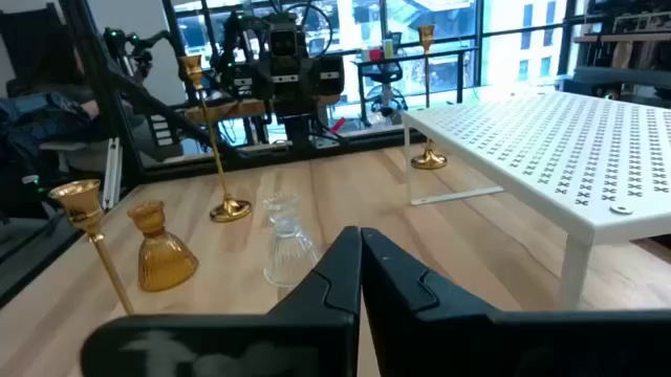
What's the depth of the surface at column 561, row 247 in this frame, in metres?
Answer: approx. 0.372 metres
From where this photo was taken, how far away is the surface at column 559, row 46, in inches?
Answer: approx. 170.8 inches
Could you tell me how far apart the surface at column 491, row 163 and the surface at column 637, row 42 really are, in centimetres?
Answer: approx. 393.5 centimetres
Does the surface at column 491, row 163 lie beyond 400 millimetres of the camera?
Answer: nope
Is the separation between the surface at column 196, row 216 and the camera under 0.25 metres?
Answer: nope
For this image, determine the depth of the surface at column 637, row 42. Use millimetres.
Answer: approx. 2970 millimetres
